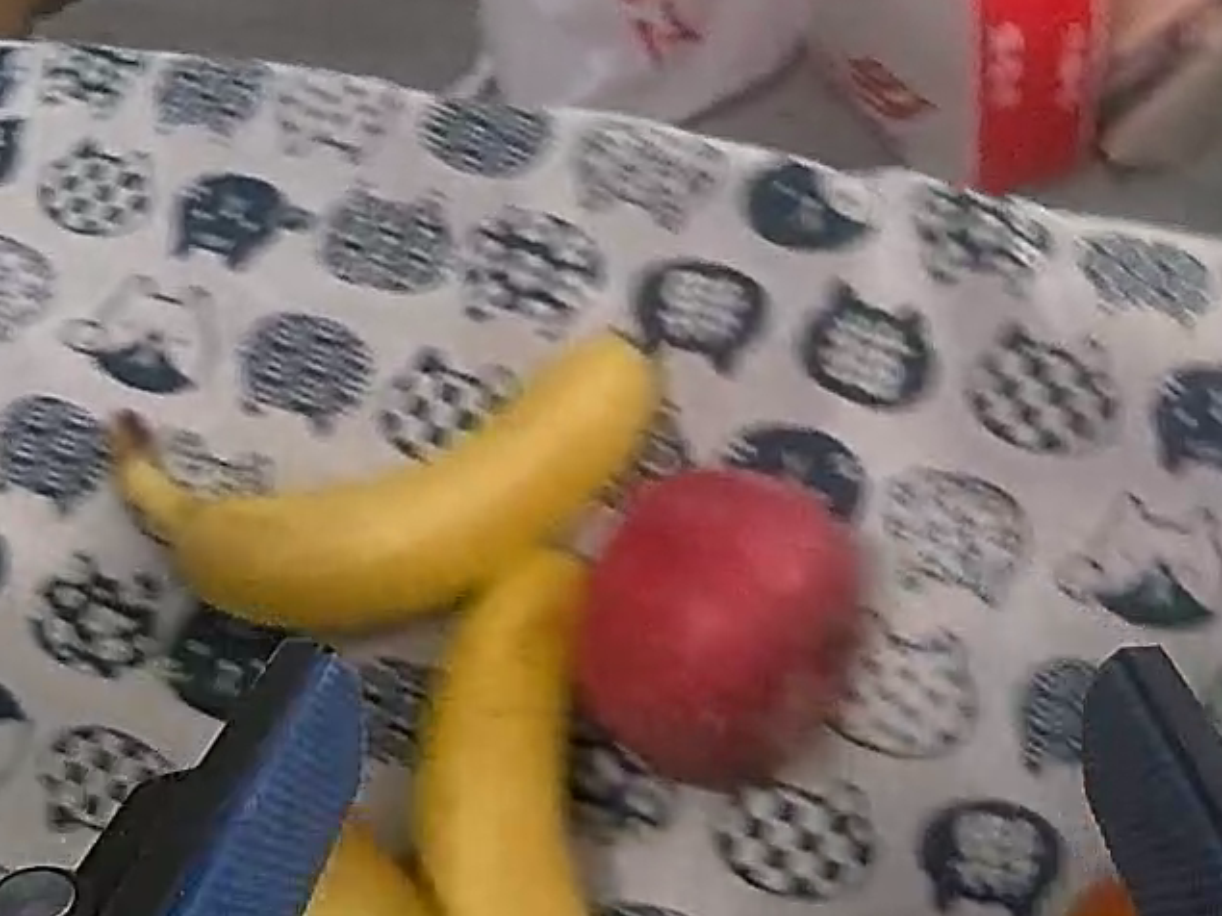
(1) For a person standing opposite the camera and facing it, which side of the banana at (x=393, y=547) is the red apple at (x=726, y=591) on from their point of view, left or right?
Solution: left
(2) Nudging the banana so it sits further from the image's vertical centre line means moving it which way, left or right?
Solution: left
